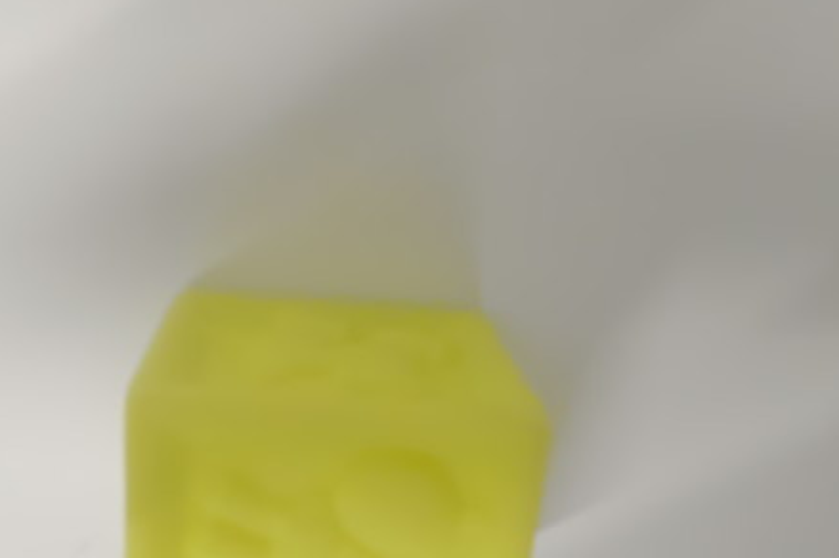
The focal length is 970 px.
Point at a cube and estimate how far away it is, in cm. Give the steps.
Pixel: (339, 455)
Edge pixels: (129, 519), (532, 540)
Size in pixels = √((532 - 129)² + (540 - 519)²) = 404 px
True size ≈ 5.3 cm
Distance = focal length · true size / size in pixels = 970 · 5.3 / 404 = 12.7 cm
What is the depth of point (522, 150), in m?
0.162
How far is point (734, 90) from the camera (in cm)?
15.9
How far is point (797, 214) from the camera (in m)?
0.165
